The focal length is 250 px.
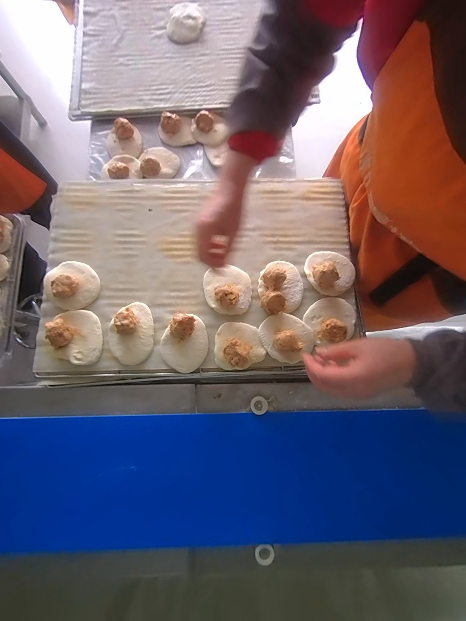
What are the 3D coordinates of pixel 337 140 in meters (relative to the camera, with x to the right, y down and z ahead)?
(0.718, -1.165, 1.696)

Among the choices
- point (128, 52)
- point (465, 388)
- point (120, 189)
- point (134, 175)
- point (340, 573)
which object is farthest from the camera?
point (340, 573)

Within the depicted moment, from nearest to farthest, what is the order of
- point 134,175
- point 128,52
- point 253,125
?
point 253,125, point 134,175, point 128,52

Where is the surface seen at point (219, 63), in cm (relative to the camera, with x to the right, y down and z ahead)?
(-3.6, -63.6, 63.7)

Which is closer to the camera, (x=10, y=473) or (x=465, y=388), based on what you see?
(x=465, y=388)

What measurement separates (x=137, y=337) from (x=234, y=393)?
0.20 meters

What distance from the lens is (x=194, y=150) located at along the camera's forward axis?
0.60 meters

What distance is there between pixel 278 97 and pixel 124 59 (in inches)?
23.07

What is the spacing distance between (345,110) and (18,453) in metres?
2.24

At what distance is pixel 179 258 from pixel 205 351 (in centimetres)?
19.0

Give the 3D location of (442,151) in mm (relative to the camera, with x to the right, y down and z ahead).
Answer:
(160, -121, 189)

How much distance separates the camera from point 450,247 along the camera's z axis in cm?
24.3

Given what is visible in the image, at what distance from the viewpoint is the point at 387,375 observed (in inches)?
11.67

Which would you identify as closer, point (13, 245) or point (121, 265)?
point (121, 265)

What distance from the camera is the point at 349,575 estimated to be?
48.50 inches

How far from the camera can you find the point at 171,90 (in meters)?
0.62

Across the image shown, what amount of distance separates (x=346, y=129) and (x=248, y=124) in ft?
5.87

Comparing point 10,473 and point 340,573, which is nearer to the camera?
point 10,473

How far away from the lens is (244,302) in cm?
46.5

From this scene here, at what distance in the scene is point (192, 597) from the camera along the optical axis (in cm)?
117.9

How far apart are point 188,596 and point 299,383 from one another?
1.46 m

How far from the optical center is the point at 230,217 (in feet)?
1.27

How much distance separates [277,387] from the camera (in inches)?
18.07
